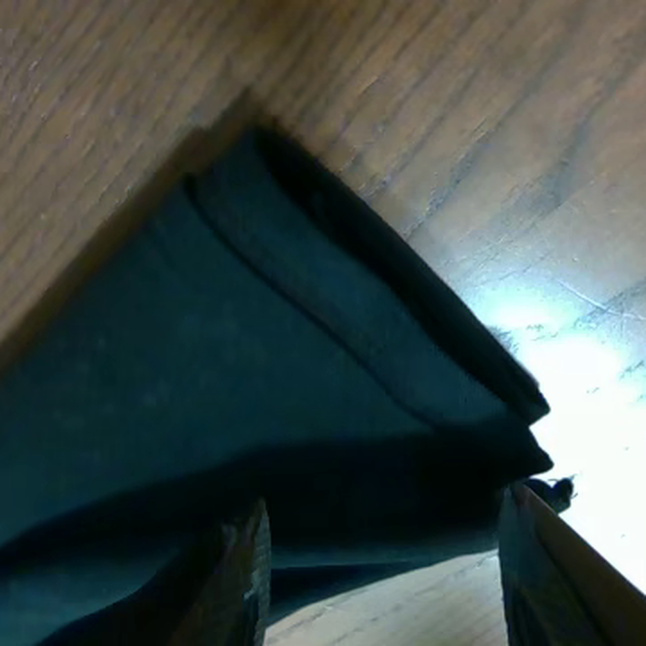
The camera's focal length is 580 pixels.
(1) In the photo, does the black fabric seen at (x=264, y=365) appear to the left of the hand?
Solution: Yes
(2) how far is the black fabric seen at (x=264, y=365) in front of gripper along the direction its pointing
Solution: 8.2 cm
